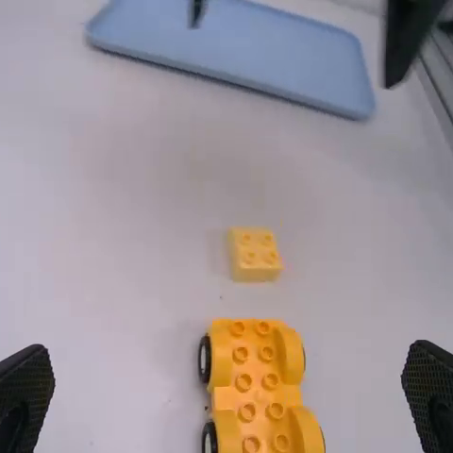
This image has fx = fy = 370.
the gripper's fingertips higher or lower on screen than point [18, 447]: higher
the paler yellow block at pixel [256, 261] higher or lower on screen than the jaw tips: higher
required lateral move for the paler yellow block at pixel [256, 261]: right
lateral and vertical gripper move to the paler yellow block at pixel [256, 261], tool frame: right by 20 millimetres, down by 67 millimetres
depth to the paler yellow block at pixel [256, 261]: 269 millimetres
